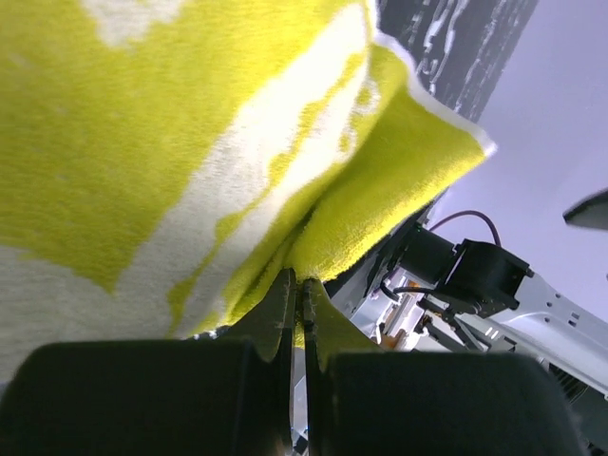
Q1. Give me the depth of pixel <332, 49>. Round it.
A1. 11 cm

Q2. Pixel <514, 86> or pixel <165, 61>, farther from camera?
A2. pixel <514, 86>

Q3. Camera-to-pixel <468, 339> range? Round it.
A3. 130 cm

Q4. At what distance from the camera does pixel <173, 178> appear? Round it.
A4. 9 cm

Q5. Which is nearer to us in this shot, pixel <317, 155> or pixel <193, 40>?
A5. pixel <193, 40>

